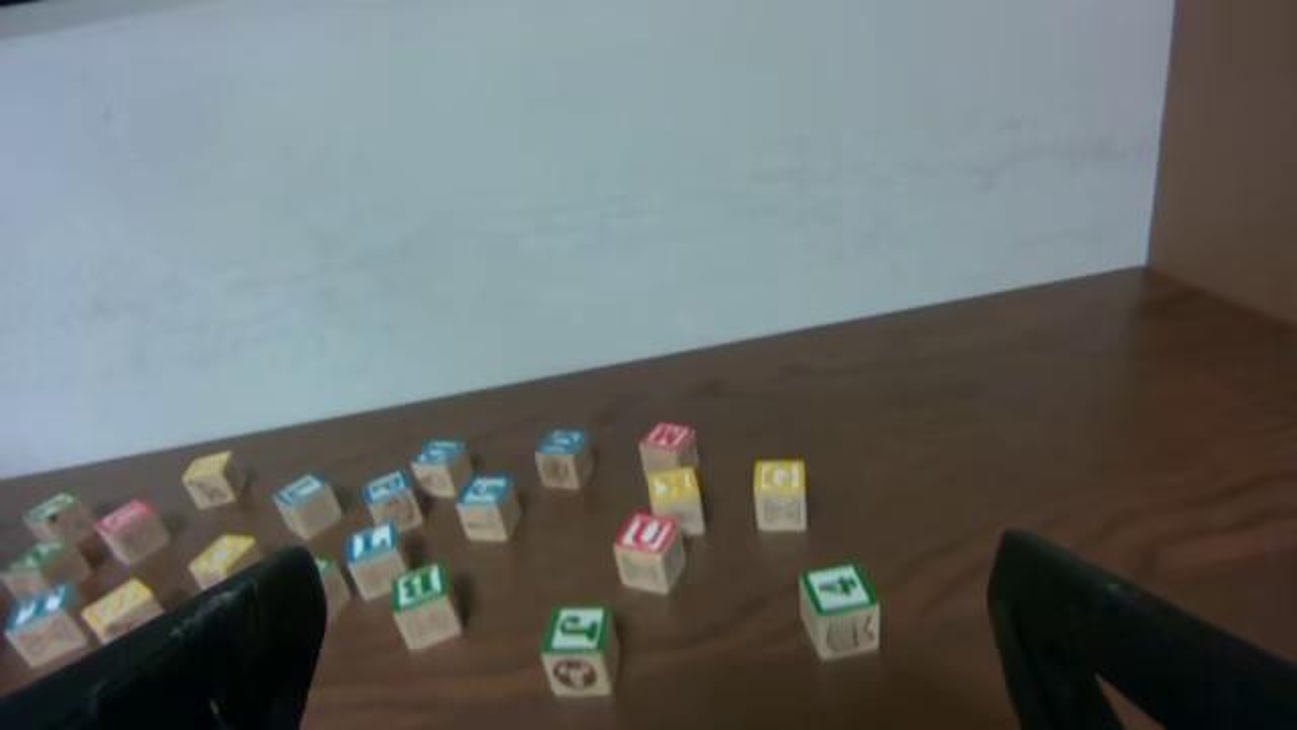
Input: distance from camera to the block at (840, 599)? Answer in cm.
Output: Looks like 31.5 centimetres.
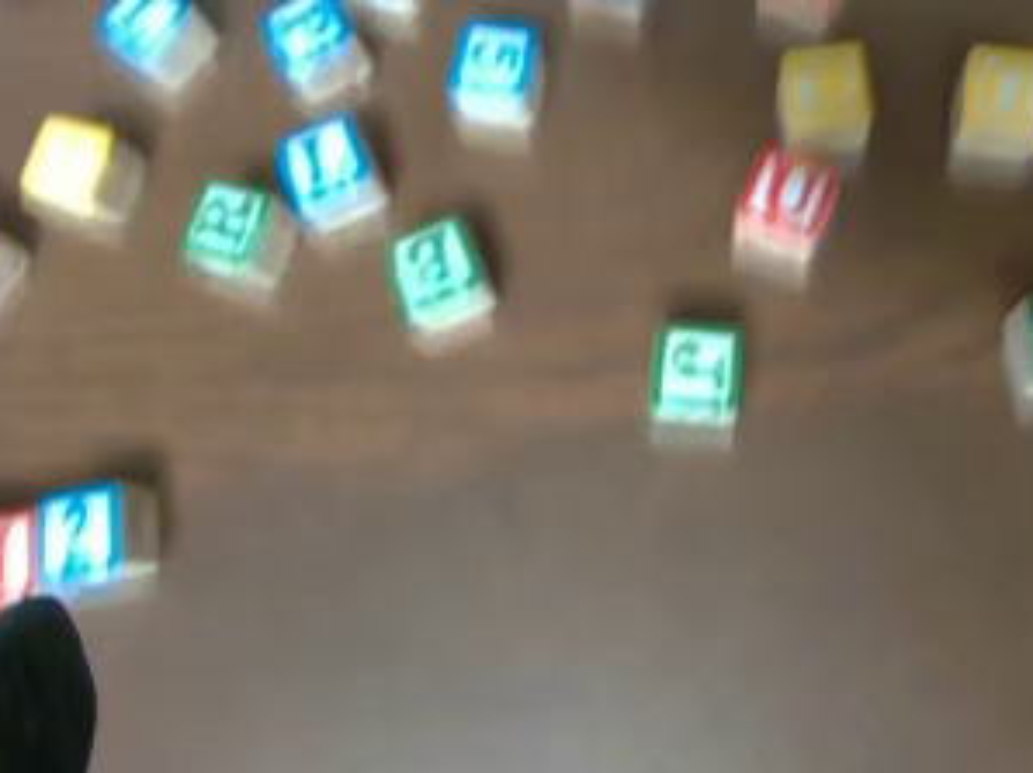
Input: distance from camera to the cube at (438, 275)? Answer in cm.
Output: Looks like 40.6 centimetres.
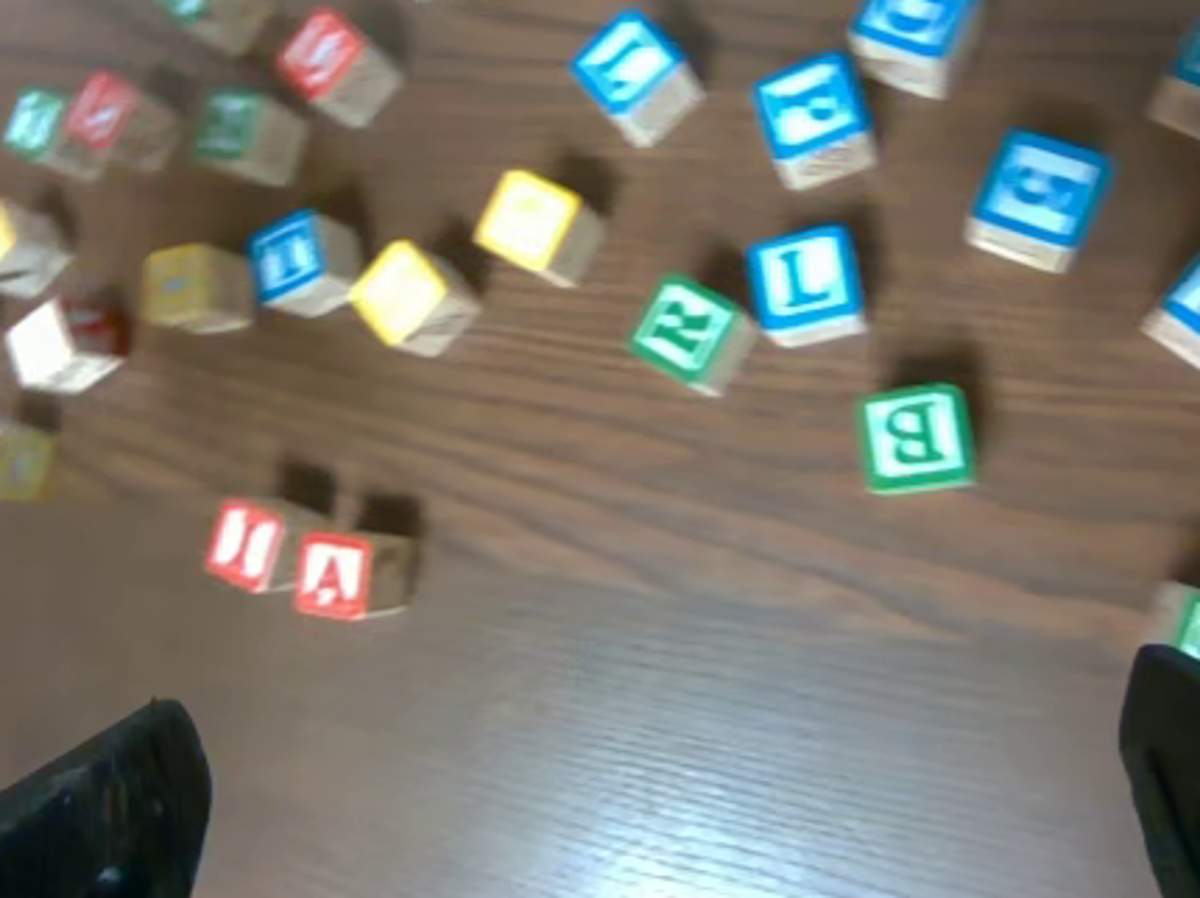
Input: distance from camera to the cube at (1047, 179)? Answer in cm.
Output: Looks like 27.0 centimetres.
